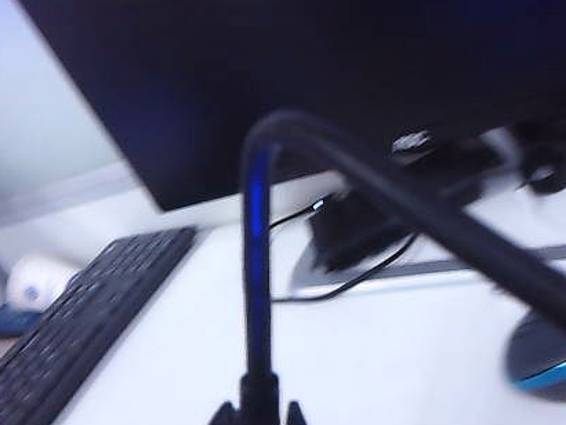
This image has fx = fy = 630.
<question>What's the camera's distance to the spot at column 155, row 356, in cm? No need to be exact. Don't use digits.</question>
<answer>fifty-six centimetres</answer>
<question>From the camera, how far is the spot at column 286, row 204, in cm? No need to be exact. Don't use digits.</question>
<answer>sixty-six centimetres</answer>
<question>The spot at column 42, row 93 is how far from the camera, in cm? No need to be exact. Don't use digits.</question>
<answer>seventy-two centimetres</answer>
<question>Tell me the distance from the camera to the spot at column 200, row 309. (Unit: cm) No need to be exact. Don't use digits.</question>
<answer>fifty-nine centimetres</answer>
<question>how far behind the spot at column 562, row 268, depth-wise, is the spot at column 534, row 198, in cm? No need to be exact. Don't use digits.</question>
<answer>eight centimetres</answer>
